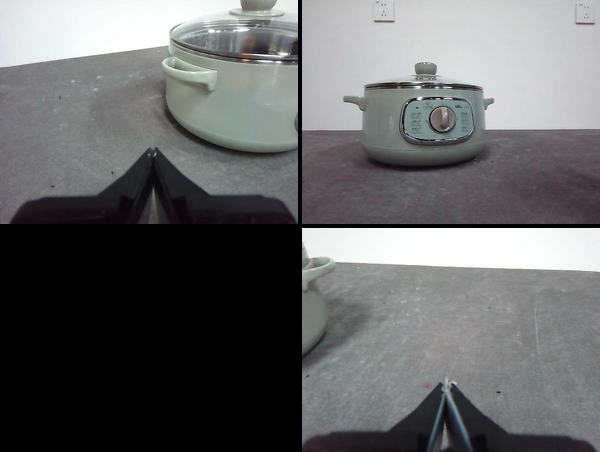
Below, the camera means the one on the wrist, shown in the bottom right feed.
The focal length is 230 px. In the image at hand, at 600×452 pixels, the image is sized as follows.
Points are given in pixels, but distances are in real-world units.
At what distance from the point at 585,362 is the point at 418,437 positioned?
347 mm

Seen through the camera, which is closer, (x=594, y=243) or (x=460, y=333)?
(x=460, y=333)

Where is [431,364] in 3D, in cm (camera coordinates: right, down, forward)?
(-2.8, 3.4, 33.1)

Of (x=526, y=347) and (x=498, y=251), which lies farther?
(x=498, y=251)

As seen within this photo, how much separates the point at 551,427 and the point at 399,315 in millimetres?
318

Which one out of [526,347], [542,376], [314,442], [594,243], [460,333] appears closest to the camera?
[314,442]

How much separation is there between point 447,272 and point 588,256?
403 millimetres

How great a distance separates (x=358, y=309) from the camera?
1.538 feet

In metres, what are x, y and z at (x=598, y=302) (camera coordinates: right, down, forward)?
(0.321, -0.082, 0.517)

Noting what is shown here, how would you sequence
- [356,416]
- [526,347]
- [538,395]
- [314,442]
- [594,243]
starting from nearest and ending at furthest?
[314,442], [356,416], [538,395], [526,347], [594,243]

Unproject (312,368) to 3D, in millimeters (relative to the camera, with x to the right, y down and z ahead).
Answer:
(-187, 39, 316)

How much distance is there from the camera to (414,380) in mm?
303

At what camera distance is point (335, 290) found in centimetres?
54.4

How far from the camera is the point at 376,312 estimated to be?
1.501ft

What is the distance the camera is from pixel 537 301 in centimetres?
51.4

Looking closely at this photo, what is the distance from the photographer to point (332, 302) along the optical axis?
1.613ft

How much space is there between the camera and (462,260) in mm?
711

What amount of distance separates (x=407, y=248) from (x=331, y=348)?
45.1 centimetres

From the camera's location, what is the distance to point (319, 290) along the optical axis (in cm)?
33.8

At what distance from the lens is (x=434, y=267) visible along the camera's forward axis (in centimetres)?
71.3

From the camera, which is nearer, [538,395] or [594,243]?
[538,395]

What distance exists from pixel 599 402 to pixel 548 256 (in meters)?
0.526

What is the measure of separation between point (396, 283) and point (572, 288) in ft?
1.438
